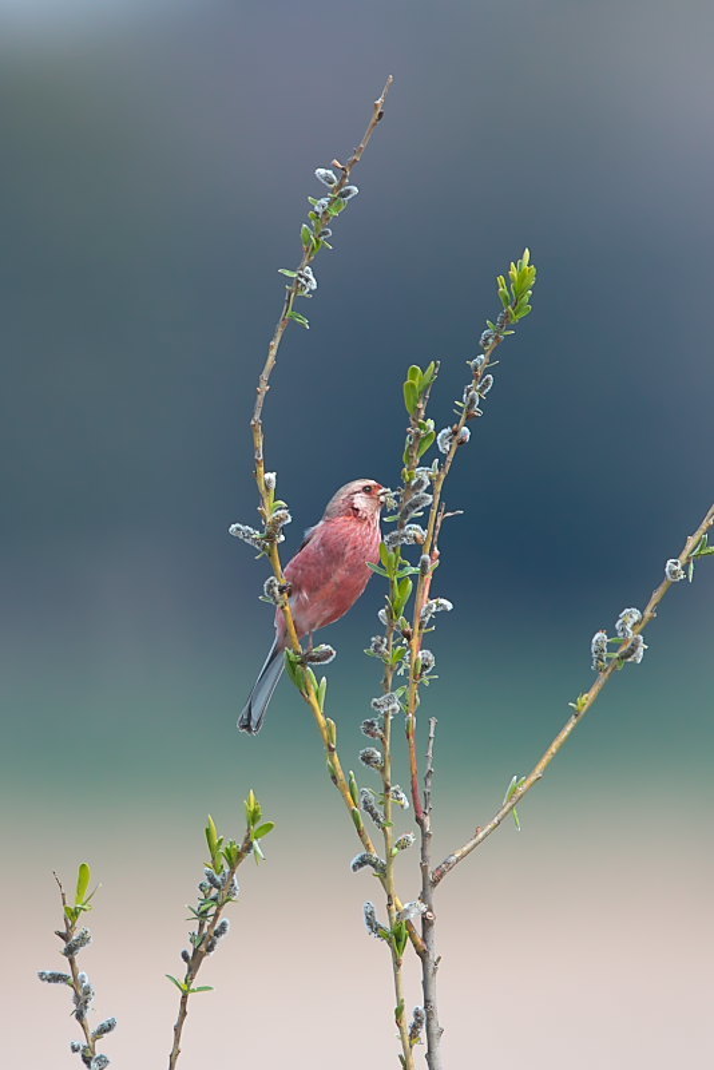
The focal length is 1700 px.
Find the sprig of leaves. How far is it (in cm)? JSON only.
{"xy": [518, 288], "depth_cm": 80.4}
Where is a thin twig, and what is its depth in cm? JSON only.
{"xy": [264, 496], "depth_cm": 78.4}
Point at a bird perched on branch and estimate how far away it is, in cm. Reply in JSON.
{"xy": [324, 581], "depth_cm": 96.6}
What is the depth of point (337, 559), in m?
0.97
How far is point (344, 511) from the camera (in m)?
1.00
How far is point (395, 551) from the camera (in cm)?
77.7
